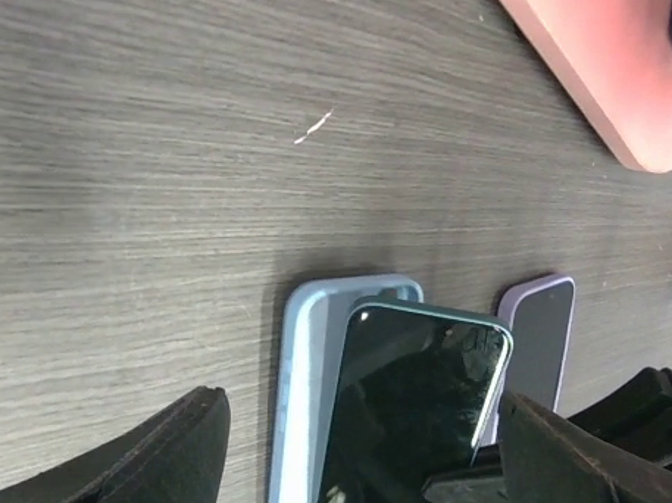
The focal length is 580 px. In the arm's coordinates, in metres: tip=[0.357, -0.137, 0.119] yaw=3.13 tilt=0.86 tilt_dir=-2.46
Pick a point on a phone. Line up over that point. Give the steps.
Phone: pixel (424, 365)
Where the gripper would land: (181, 300)
Offset right in the image ≈ 0.085 m
Offset up in the image ≈ -0.037 m
Image right, in the arm's axes = (cos(yaw), sin(yaw)) = (cos(3.13), sin(3.13)) = (-1.000, 0.012)
Image up, in the arm's axes = (-sin(yaw), cos(yaw)) = (-0.012, -1.000)
Move = offset right * image right + offset up * image up = 0.085 * (-1.000, 0.012) + (-0.037) * (-0.012, -1.000) = (-0.085, 0.038) m
Goal = tip + move = (0.357, -0.137) + (-0.085, 0.038) = (0.272, -0.099) m
Distance to move = sqrt((-0.085)^2 + 0.038^2) = 0.093 m
Lined up before moving (within 0.02 m)? 0.093 >= 0.02, so no
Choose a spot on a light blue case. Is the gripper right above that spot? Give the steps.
Light blue case: pixel (319, 309)
Where the gripper would land: (181, 300)
Offset right in the image ≈ 0.059 m
Offset up in the image ≈ -0.015 m
Image right, in the arm's axes = (cos(yaw), sin(yaw)) = (cos(3.13), sin(3.13)) = (-1.000, 0.012)
Image up, in the arm's axes = (-sin(yaw), cos(yaw)) = (-0.012, -1.000)
Move = offset right * image right + offset up * image up = 0.059 * (-1.000, 0.012) + (-0.015) * (-0.012, -1.000) = (-0.059, 0.016) m
Goal = tip + move = (0.357, -0.137) + (-0.059, 0.016) = (0.298, -0.121) m
Distance to move = sqrt((-0.059)^2 + 0.016^2) = 0.061 m
Lined up (within 0.02 m)? 0.061 >= 0.02, so no
